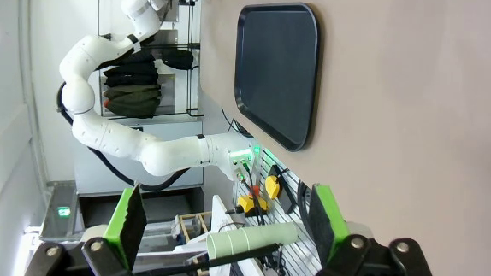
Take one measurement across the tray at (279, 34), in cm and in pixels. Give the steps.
Physical span ≈ 26.4 cm
Opposite edges: (273, 137), (280, 4)
Span in pixels = √((280 - 273)² + (137 - 4)²) = 133 px
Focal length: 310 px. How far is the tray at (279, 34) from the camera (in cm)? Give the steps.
Distance from the camera = focal length × physical span / span in pixels = 310 × 26.4 / 133 = 61.5 cm
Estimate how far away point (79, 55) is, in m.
0.91
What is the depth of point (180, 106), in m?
4.63
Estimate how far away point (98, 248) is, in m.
0.10
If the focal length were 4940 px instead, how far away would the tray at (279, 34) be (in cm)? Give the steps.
Distance from the camera = focal length × physical span / span in pixels = 4940 × 26.4 / 133 = 980.6 cm
